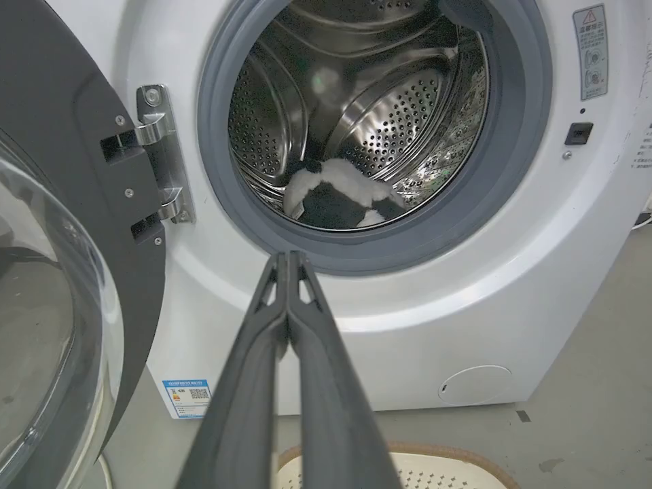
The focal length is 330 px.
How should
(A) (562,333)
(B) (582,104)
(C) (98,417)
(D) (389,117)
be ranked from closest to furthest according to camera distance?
(C) (98,417) → (B) (582,104) → (A) (562,333) → (D) (389,117)

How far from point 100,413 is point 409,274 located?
35.1 centimetres

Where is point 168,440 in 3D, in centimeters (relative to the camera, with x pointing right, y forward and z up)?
(-26.9, 54.1, -33.6)

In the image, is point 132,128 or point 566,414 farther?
point 566,414

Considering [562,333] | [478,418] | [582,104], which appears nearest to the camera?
[582,104]

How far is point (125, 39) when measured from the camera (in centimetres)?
24.8

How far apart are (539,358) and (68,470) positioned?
23.16 inches

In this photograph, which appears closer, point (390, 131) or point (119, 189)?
point (119, 189)

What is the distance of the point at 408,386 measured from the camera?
0.544 metres

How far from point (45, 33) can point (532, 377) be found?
0.715m

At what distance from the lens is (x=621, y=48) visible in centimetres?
31.1

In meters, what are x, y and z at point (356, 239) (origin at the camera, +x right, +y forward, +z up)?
(0.038, 0.472, 0.007)

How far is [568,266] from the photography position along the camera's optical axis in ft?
1.409

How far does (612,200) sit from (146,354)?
1.687 feet

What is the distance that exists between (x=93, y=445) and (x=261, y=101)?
57.9 cm

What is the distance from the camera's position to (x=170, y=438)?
0.543m

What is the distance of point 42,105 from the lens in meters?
0.182

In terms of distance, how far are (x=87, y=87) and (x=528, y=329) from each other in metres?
0.569

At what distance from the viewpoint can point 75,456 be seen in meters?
0.184

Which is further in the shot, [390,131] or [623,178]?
[390,131]

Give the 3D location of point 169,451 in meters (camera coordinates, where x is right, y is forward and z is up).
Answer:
(-0.260, 0.526, -0.346)

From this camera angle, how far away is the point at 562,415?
2.040ft

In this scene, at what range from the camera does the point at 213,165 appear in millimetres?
324
